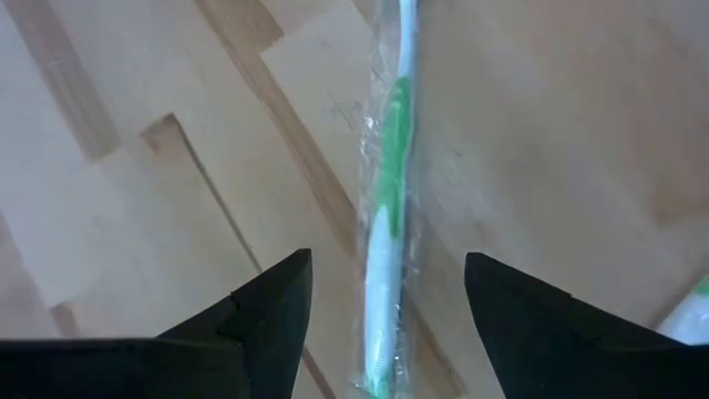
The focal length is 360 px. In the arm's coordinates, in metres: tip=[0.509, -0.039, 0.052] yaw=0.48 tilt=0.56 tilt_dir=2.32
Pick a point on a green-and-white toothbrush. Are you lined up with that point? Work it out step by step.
Green-and-white toothbrush: at (386, 222)
Where the gripper would land: (395, 266)
Offset right in the picture ≈ -0.003 m
Offset up in the picture ≈ 0.016 m
Picture right, in the arm's axes = (cos(yaw), sin(yaw)) = (cos(0.48), sin(0.48)) = (0.887, 0.462)
Picture up, in the arm's axes = (-sin(yaw), cos(yaw)) = (-0.462, 0.887)
Move = offset right · picture right + offset up · picture up = -0.003 · (0.887, 0.462) + 0.016 · (-0.462, 0.887) = (-0.010, 0.013) m
New position = tip + move = (0.509, -0.039) + (-0.010, 0.013) = (0.499, -0.026) m
Length of the move = √((-0.010)² + 0.013²) = 0.016 m
Lined up (within 0.02 m)? 0.016 < 0.02, so yes
